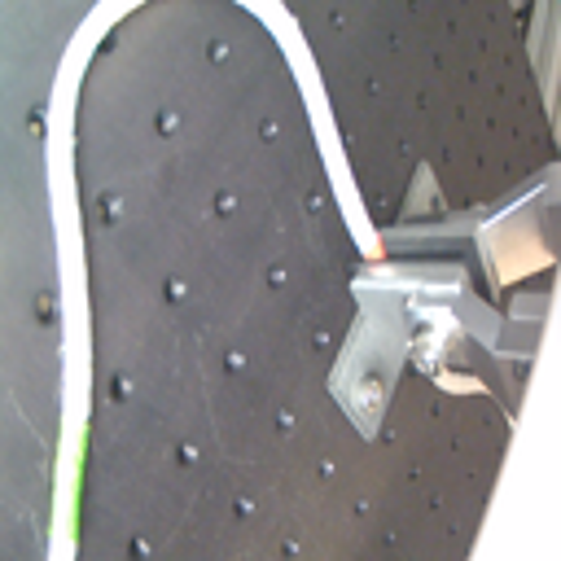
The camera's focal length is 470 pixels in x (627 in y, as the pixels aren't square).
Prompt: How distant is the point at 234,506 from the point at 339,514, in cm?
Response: Around 4.6 cm

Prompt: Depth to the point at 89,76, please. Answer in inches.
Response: Around 4.3 in

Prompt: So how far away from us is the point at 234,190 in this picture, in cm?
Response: Around 13.6 cm

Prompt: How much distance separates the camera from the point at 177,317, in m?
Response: Around 0.124 m

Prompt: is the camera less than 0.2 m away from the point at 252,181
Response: Yes

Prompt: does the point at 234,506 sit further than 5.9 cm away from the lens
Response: Yes

